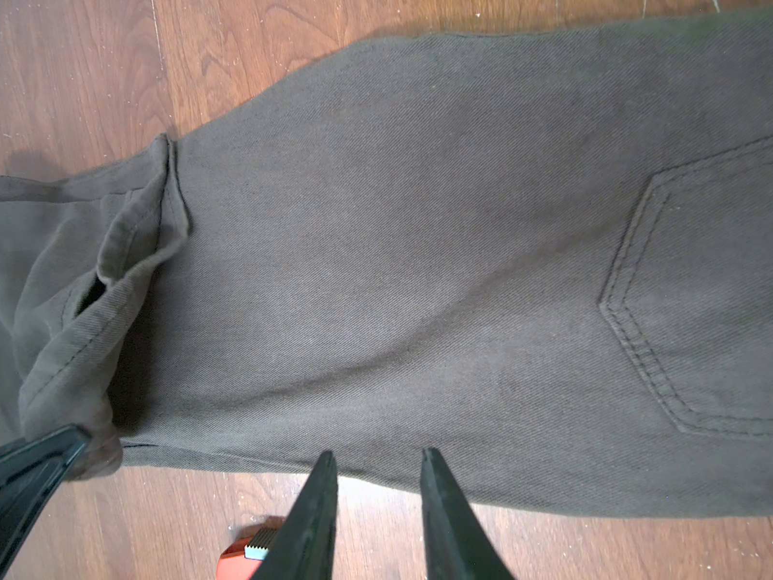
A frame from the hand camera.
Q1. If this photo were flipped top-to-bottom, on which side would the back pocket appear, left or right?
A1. right

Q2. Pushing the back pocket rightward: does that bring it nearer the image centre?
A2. no

